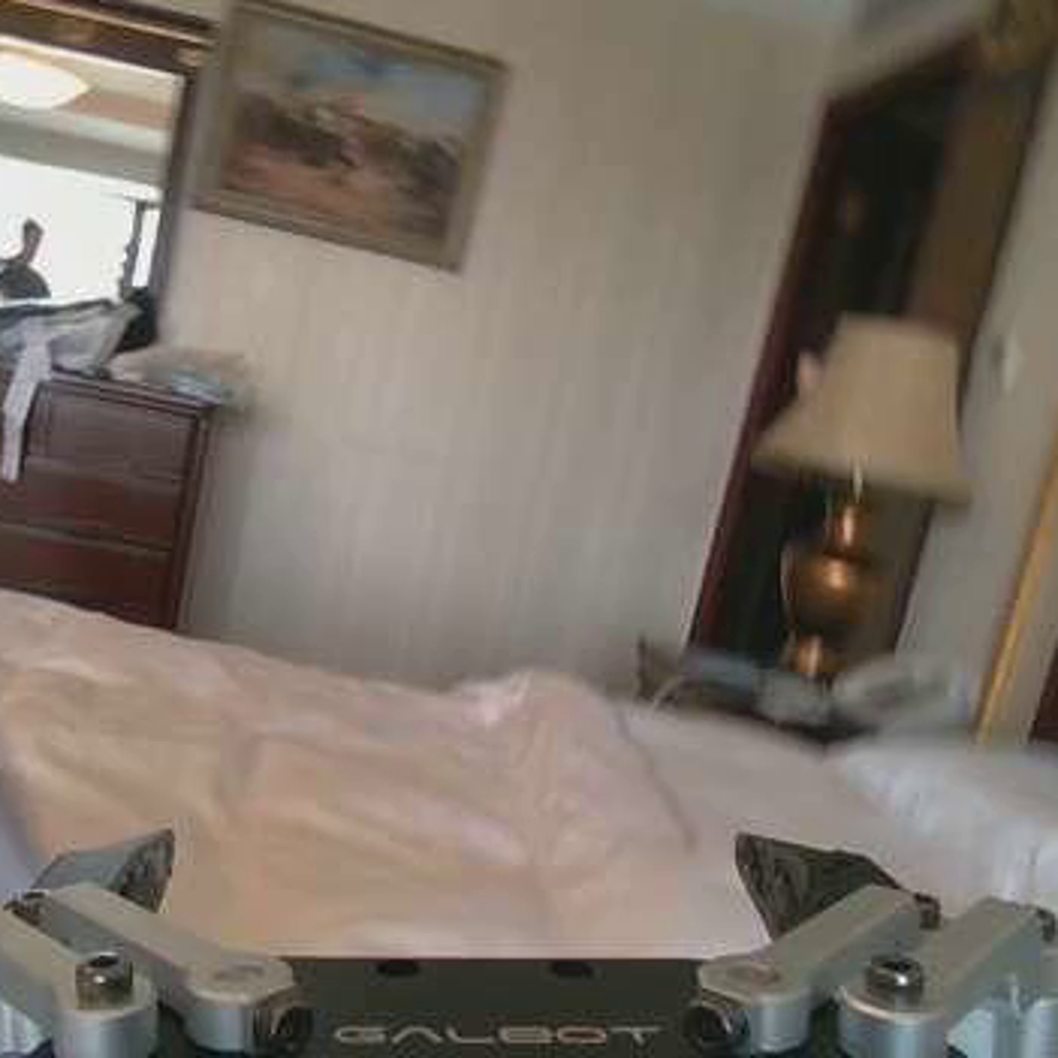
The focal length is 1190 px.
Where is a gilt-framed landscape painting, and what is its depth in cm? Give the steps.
Location: (348, 131)
Edges: (209, 97), (484, 166)
Size in pixels = sqrt((484 - 209)^2 + (166 - 97)^2) = 284 px
Physical size: about 82.0 cm
Distance = focal length * physical size / size in pixels = 1190 * 82.0 / 284 = 343.6 cm
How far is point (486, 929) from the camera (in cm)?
92.4
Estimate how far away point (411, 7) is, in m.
3.403
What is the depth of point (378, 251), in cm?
351.3
